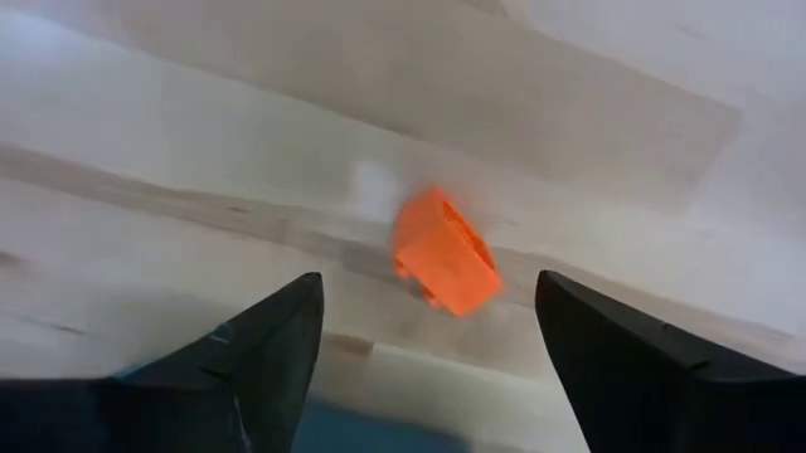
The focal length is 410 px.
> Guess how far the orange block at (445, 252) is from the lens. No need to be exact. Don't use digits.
thirteen centimetres
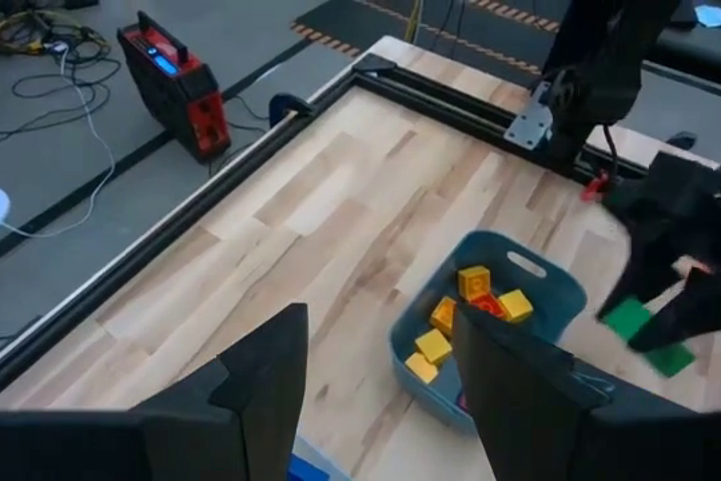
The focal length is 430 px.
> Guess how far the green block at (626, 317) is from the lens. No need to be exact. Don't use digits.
thirty-three centimetres
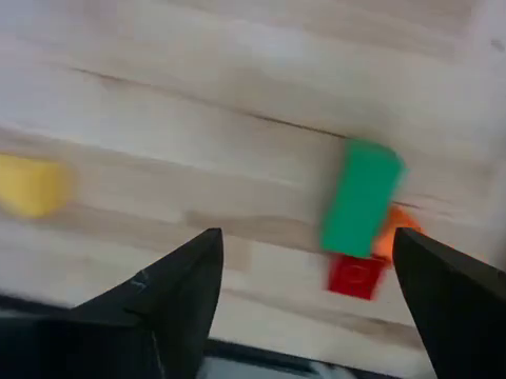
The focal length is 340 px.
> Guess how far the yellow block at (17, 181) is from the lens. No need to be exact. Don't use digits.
twenty-one centimetres
